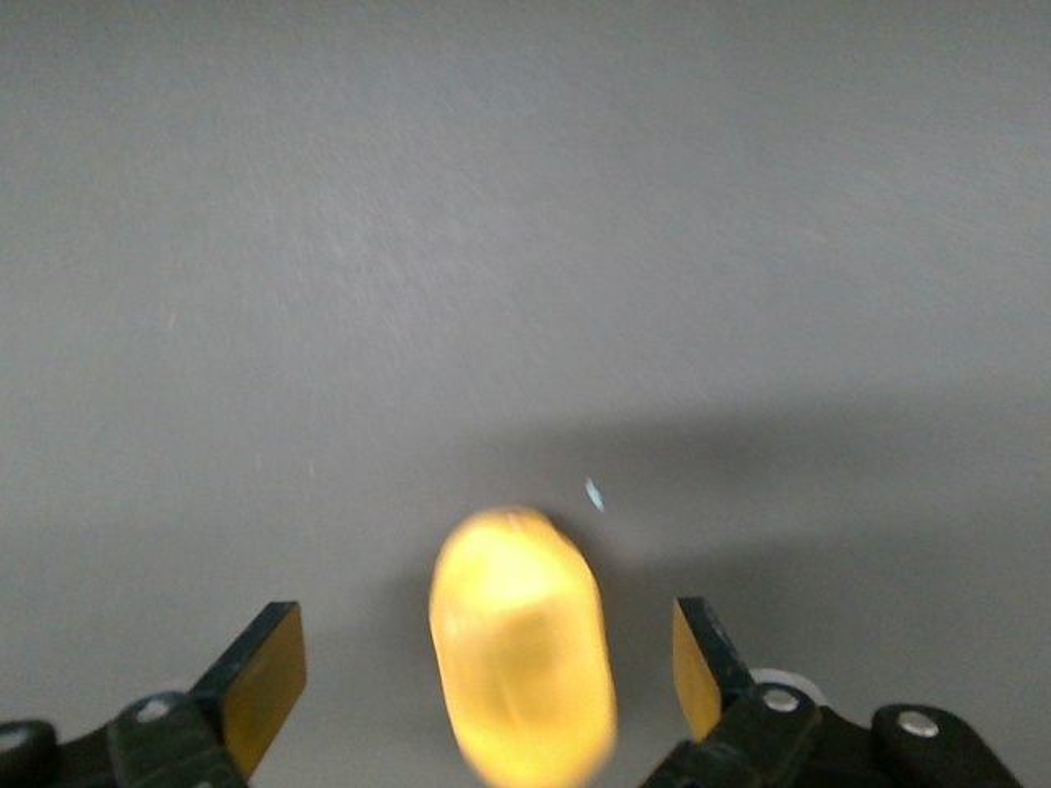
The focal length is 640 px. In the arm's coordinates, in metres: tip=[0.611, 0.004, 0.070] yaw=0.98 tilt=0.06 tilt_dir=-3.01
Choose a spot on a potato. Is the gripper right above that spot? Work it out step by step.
Potato: pixel (521, 650)
Where the gripper would land: (501, 597)
Error right in the image ~ 0.006 m
Error up in the image ~ -0.016 m
Image right, in the arm's axes = (cos(yaw), sin(yaw)) = (cos(0.98), sin(0.98)) = (0.557, 0.830)
Image up, in the arm's axes = (-sin(yaw), cos(yaw)) = (-0.830, 0.557)
Move = error right * image right + error up * image up = 0.006 * (0.557, 0.830) + (-0.016) * (-0.830, 0.557) = (0.017, -0.004) m
Target = tip + move = (0.611, 0.004) + (0.017, -0.004) = (0.628, 0.000) m
Length of the move = sqrt(0.017**2 + (-0.004)**2) = 0.017 m
Lined up (within 0.02 m)? 0.017 < 0.02, so yes
